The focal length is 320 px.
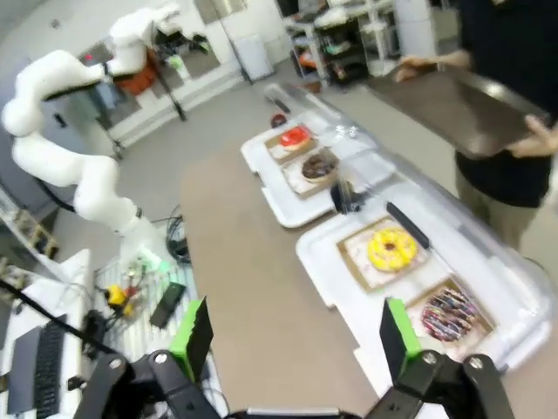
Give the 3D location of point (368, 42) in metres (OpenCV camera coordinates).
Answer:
(0.941, -1.849, 2.920)

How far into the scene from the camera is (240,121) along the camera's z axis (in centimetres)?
319.2

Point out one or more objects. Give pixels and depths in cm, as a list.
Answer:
- purple-sprinkled donut (446, 317): 42.8 cm

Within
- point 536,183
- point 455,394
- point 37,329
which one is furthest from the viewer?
point 37,329

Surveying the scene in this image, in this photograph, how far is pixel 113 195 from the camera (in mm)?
840

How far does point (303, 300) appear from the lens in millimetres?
592

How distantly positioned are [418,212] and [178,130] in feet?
11.77

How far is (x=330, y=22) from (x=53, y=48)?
3.42m

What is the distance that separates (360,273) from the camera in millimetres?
577

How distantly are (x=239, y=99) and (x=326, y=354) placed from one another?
3613 millimetres

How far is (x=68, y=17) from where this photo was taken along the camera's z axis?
275.8 centimetres

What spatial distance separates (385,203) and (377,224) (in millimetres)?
67

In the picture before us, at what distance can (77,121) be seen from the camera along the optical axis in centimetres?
333.2

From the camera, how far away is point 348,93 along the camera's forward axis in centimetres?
290.8

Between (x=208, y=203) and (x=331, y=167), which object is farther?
(x=208, y=203)

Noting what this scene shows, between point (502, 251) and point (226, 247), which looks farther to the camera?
point (226, 247)

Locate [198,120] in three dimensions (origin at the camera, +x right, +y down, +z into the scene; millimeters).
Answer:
(-996, -1180, 3663)

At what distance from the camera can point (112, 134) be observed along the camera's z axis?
3.83 metres
